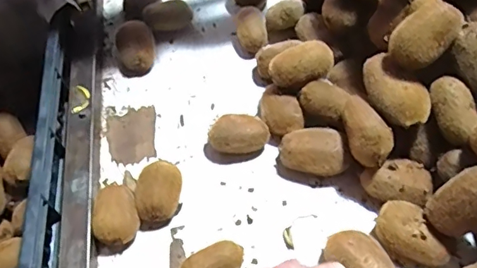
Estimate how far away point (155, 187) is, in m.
0.510
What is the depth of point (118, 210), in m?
0.501
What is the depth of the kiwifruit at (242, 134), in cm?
55.9
